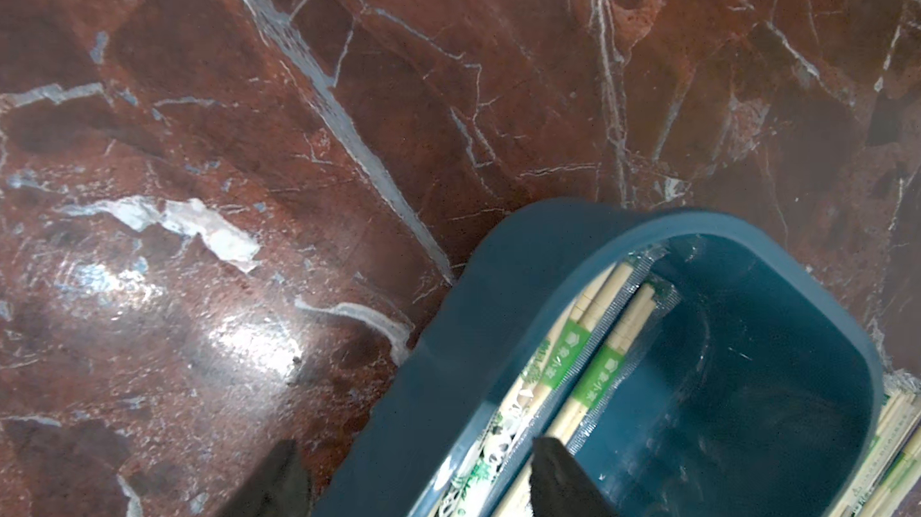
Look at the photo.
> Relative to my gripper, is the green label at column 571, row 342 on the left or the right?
Right
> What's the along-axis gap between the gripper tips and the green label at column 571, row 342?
6.9 cm
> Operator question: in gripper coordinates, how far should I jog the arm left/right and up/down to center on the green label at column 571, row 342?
Right 6.1 cm / down 3.1 cm
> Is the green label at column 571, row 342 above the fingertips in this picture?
Yes
